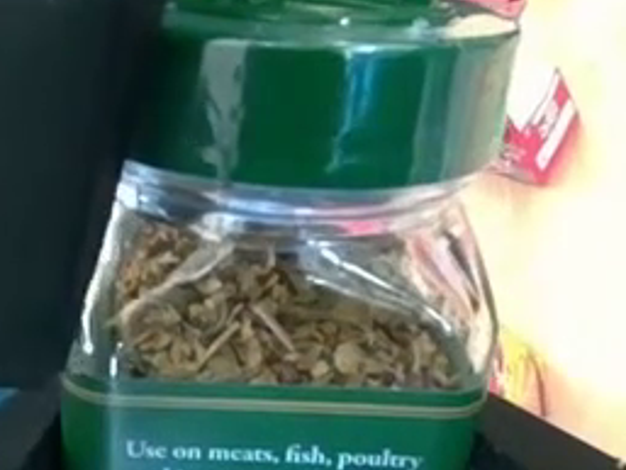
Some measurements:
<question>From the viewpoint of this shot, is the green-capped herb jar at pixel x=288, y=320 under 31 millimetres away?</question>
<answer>No.</answer>
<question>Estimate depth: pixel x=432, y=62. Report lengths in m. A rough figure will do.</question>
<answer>0.06 metres.</answer>
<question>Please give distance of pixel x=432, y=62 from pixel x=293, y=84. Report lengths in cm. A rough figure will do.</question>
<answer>1 centimetre.</answer>
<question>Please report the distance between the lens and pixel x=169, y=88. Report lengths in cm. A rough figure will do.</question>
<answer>6 centimetres.</answer>
